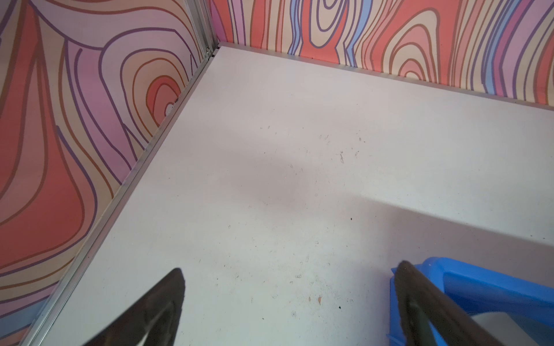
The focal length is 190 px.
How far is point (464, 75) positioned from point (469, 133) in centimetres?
14.2

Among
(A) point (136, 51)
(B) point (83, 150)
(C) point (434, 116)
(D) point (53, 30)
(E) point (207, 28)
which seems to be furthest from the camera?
(E) point (207, 28)

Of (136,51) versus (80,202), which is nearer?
(80,202)

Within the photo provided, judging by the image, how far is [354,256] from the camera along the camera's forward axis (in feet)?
0.865

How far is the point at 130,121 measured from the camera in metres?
0.347

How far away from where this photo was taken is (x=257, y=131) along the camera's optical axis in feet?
1.155

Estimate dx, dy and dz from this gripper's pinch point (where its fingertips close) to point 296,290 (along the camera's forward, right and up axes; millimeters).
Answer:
(152, 23, -93)

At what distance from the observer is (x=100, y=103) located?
29.3cm

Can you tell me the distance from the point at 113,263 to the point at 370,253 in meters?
0.346

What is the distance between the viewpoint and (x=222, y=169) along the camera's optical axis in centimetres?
31.8

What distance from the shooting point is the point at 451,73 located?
408 millimetres

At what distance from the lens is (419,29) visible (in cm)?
36.5

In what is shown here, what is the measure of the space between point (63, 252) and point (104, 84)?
0.243 metres

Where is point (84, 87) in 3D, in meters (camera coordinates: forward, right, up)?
(0.269, -0.269, 0.107)

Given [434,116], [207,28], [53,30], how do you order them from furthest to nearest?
1. [207,28]
2. [434,116]
3. [53,30]

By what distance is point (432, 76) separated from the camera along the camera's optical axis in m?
0.423

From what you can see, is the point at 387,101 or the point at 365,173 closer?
the point at 365,173

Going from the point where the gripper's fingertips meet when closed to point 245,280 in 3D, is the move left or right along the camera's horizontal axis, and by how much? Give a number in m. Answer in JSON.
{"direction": "left", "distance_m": 0.043}

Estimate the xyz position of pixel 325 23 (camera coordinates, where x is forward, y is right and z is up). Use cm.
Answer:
(39.9, 9.6, 28.2)

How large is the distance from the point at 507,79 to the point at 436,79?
0.400 feet

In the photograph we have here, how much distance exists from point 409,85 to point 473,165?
0.184 m

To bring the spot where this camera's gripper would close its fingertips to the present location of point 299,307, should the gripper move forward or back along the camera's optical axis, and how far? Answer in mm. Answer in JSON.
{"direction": "forward", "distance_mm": 145}

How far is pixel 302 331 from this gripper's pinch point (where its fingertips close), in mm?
188

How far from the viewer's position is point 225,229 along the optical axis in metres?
0.278

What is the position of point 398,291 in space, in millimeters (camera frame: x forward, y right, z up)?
(83, 52, -49)

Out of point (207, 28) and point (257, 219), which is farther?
point (207, 28)

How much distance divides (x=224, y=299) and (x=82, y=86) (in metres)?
0.329
